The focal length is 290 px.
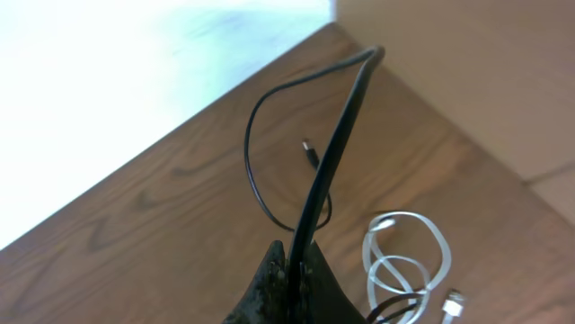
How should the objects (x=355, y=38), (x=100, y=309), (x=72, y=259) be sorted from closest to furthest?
(x=100, y=309) < (x=72, y=259) < (x=355, y=38)

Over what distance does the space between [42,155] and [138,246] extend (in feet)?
0.595

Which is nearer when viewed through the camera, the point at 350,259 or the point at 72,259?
the point at 350,259

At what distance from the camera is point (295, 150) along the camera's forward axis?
1.540 ft

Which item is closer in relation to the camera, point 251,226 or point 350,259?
point 350,259

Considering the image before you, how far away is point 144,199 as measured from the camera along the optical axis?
1.550ft

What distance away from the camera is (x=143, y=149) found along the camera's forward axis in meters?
0.502

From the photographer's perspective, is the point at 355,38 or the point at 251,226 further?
the point at 355,38

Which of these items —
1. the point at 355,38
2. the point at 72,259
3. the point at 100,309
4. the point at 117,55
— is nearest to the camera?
the point at 117,55

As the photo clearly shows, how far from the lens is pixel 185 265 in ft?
1.391

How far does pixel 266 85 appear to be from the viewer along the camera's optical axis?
52.4cm

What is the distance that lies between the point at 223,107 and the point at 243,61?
0.087 m

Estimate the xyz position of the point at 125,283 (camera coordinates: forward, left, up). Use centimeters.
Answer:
(42.5, 23.4, -18.1)

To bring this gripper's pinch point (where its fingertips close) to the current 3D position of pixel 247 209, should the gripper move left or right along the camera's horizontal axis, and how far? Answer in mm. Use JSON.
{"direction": "left", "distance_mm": 56}

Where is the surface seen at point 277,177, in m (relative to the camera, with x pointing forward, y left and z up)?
(0.456, 0.012, -0.027)

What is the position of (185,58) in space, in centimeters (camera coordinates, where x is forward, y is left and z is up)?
(41.8, 14.3, 14.8)

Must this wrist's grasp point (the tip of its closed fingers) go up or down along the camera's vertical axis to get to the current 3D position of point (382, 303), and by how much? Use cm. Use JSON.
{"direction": "down", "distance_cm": 14.8}

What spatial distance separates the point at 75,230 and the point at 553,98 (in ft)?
2.181

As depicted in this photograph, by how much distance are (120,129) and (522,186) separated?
58.5 cm

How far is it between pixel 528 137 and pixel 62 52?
552mm

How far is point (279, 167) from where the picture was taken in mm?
462

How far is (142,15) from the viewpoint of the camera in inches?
13.38

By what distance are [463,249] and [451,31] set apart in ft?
0.912

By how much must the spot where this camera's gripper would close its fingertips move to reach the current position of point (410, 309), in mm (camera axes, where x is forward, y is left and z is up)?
(269, -158, -152)

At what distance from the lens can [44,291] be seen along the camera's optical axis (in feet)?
1.434

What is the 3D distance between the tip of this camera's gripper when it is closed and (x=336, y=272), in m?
0.327

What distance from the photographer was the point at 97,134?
0.421 metres
